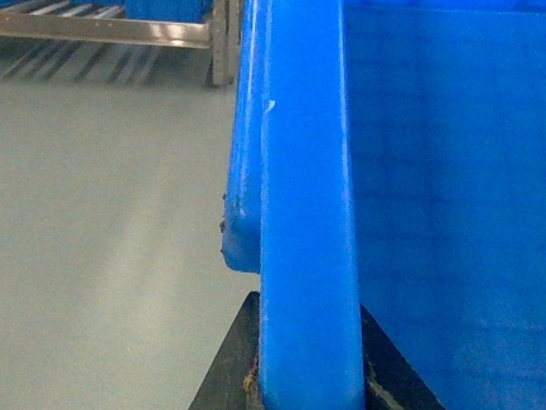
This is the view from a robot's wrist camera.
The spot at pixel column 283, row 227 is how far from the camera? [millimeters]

approximately 81mm

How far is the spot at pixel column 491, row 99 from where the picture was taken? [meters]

approximately 0.284m

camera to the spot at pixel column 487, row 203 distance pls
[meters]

approximately 0.262m

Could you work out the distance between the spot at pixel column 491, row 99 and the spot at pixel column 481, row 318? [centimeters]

approximately 12.3cm

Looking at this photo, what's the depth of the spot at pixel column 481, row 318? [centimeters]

approximately 23.8cm

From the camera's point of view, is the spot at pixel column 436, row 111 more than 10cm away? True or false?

true

